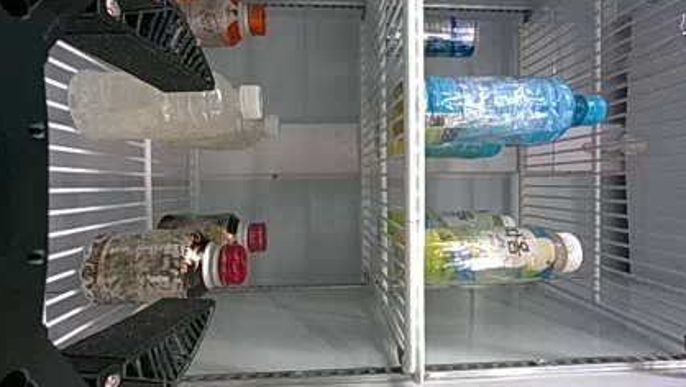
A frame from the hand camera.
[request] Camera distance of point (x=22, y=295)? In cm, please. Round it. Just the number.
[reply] 8
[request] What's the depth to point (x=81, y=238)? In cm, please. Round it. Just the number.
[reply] 32
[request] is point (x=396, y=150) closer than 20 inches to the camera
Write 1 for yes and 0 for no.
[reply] 1
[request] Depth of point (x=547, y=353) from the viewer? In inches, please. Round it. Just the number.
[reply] 14
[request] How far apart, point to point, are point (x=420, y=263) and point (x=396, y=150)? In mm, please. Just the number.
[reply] 168
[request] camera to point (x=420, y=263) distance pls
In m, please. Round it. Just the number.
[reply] 0.28
